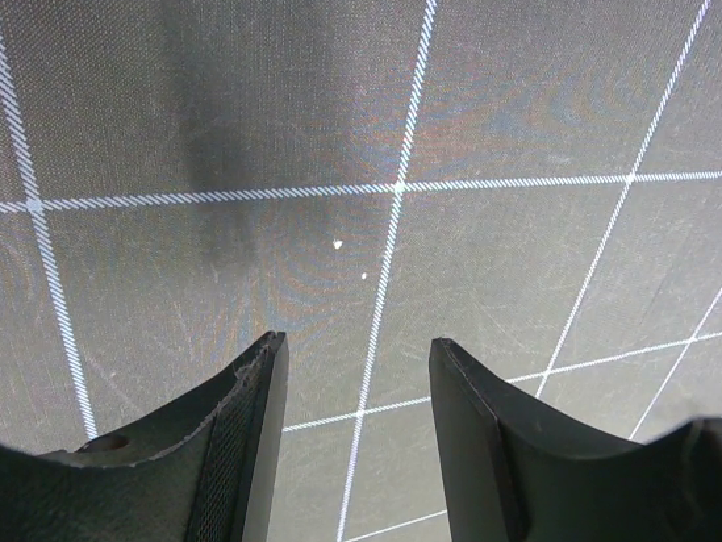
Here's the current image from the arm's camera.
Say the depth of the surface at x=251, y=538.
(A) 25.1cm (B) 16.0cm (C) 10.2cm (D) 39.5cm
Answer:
C
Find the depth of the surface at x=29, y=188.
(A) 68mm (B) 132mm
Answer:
B
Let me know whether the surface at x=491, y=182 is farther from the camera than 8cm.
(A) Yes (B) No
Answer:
A
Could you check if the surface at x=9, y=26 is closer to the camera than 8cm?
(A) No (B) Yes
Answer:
A
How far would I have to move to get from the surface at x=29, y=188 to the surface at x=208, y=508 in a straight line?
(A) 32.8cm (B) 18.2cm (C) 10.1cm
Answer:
C
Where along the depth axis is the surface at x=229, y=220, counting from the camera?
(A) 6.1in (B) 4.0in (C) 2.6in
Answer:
A
